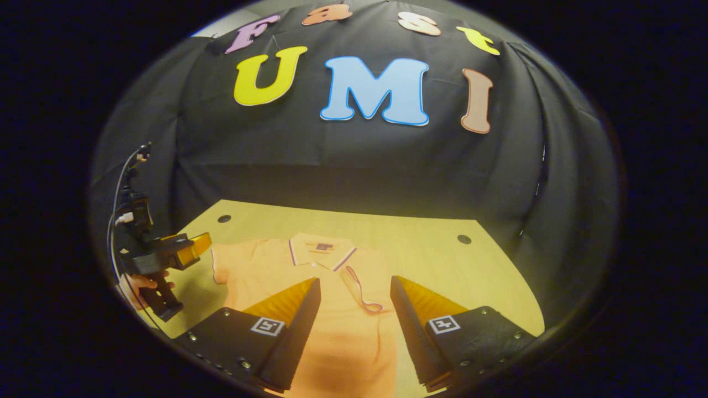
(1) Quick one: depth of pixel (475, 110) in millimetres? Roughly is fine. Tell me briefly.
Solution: 427 mm, roughly.
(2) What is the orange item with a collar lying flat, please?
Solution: It is a short-sleeved polo-style shirt.
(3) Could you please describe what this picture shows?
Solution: A fisheye view shows an orange collared shirt laid on a pale wooden table, with gripper jaws in front, another gripper device at the left, and colorful letters on a black cloth backdrop.
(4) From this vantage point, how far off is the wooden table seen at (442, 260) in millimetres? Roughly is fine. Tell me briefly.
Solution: 407 mm from the camera.
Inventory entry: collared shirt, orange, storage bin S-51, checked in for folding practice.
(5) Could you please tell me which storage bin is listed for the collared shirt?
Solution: Storage bin S-51.
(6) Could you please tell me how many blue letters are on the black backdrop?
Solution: There is one blue letter.
